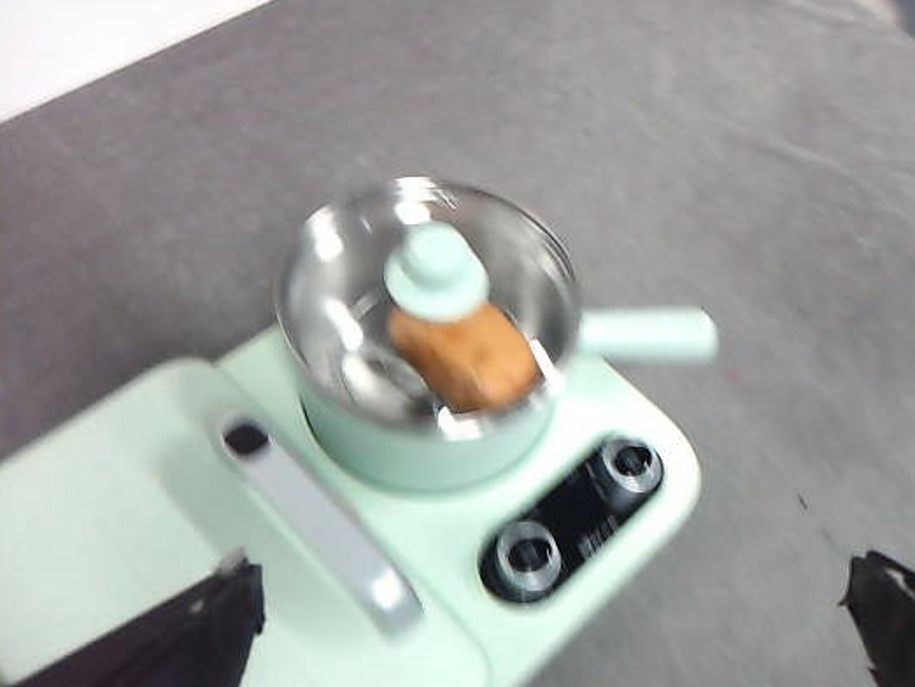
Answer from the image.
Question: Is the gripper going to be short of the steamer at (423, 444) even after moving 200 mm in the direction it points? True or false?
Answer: True.

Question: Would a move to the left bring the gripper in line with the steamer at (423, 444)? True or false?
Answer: True.

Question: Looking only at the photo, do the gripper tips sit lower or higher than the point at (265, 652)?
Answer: Higher.

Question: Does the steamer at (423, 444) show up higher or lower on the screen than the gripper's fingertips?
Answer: Higher.

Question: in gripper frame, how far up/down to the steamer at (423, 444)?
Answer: Down: 88 mm.

